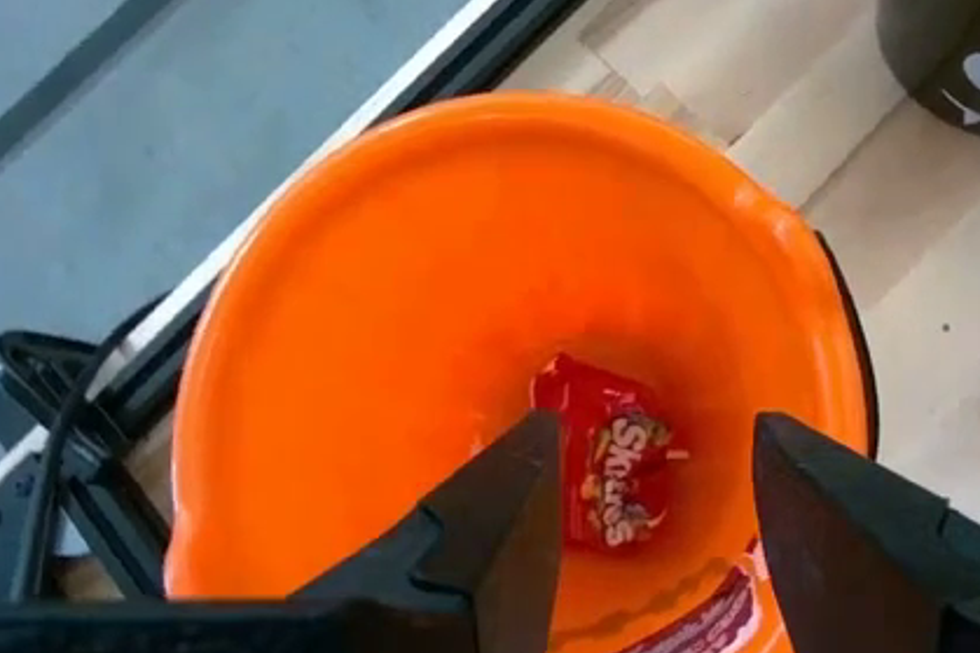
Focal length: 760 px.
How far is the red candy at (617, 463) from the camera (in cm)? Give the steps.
Real size ≈ 6.6 cm
Opposite edges: (593, 369), (637, 541)
Apparent size = √((637 - 593)² + (541 - 369)²) = 178 px
Depth = focal length · real size / apparent size = 760 · 6.6 / 178 = 28.2 cm
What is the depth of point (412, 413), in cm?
27.4
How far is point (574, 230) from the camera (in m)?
0.241
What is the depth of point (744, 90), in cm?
32.4
